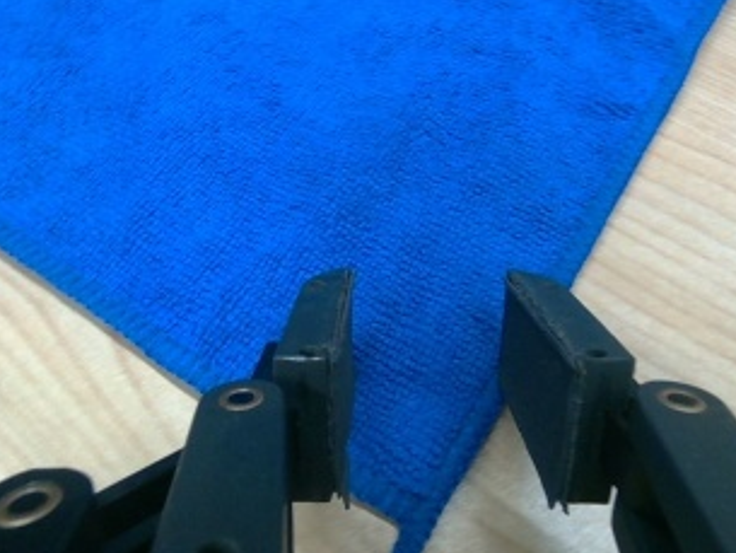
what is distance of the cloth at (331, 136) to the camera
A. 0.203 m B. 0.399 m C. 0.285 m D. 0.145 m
D. 0.145 m
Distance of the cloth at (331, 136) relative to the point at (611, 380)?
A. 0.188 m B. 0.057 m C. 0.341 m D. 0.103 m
D. 0.103 m
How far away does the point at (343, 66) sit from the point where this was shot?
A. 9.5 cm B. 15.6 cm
B. 15.6 cm
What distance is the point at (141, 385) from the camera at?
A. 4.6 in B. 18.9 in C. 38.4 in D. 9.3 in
A. 4.6 in
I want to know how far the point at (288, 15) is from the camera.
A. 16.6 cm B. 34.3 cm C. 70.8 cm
A. 16.6 cm
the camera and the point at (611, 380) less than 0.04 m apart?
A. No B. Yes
A. No
